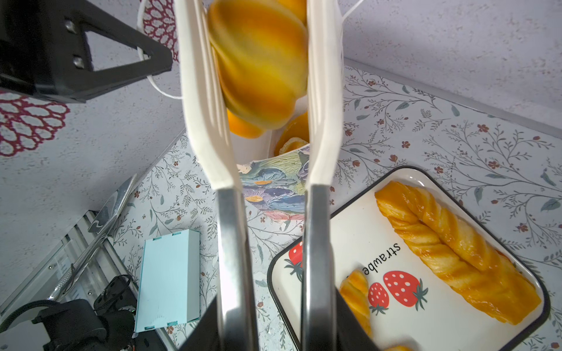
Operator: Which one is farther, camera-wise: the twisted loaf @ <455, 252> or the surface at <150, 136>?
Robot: the surface at <150, 136>
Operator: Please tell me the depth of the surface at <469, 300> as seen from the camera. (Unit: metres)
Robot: about 0.281 m
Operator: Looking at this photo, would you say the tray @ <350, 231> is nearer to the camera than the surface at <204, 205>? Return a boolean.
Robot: true
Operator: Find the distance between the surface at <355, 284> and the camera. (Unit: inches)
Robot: about 12.5 in
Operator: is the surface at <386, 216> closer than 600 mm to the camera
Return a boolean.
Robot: true
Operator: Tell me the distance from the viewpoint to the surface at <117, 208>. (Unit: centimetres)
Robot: about 49.2 cm
